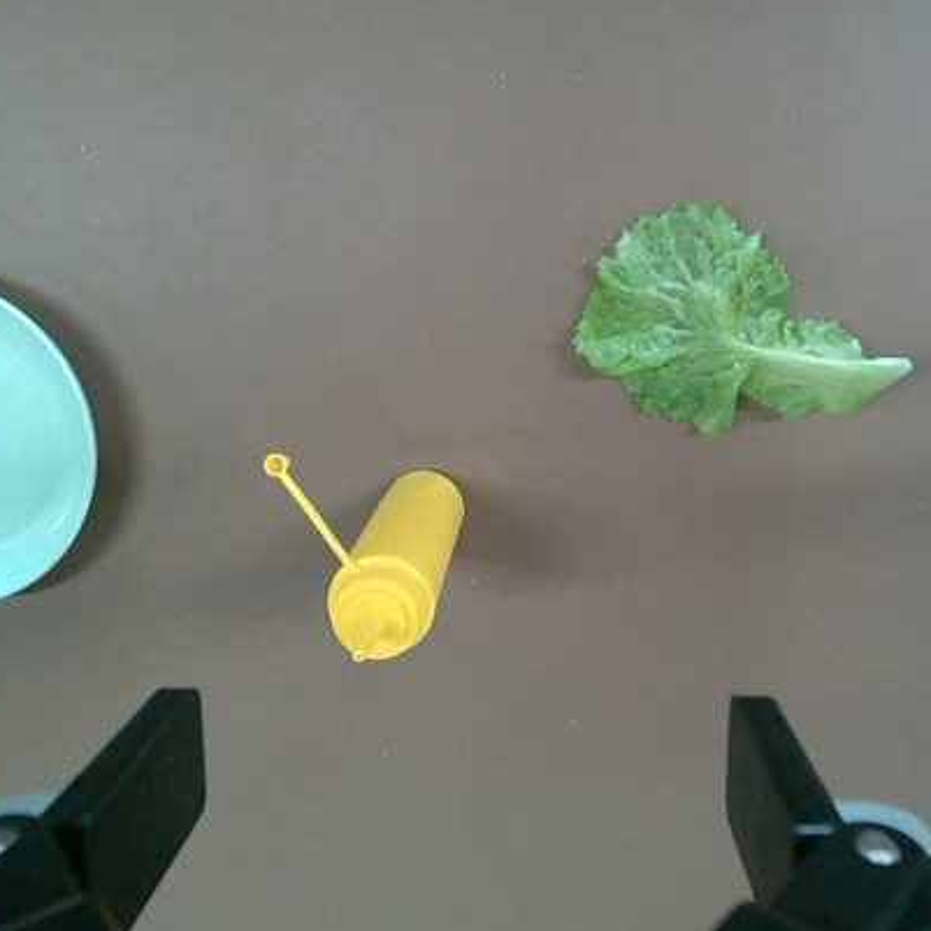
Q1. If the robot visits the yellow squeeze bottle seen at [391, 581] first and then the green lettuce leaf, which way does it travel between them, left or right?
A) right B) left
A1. A) right

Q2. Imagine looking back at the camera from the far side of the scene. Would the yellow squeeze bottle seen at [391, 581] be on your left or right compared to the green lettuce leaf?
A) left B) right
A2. B) right

